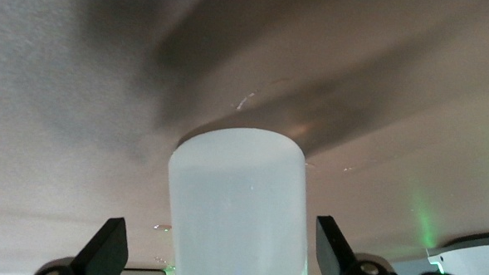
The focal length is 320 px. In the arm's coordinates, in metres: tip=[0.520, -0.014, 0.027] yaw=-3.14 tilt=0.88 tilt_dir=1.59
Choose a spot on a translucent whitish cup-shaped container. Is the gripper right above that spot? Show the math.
Translucent whitish cup-shaped container: at (238, 184)
Going straight down, the gripper lands at: (222, 162)
Gap right in the image ≈ 0.009 m
Gap up in the image ≈ 0.033 m, after correcting for the viewing angle (in raw pixels, the point is below the landing spot)
Image right, in the arm's axes = (cos(yaw), sin(yaw)) = (cos(-3.14), sin(-3.14)) = (-1.000, -0.002)
Image up, in the arm's axes = (-sin(yaw), cos(yaw)) = (0.002, -1.000)
Move = gap right · image right + gap up · image up = 0.009 · (-1.000, -0.002) + 0.033 · (0.002, -1.000) = (-0.009, -0.033) m
New position = tip + move = (0.520, -0.014) + (-0.009, -0.033) = (0.511, -0.047) m
Length of the move = √((-0.009)² + (-0.033)²) = 0.034 m
Lined up (within 0.02 m)? 0.034 ≥ 0.02, so no
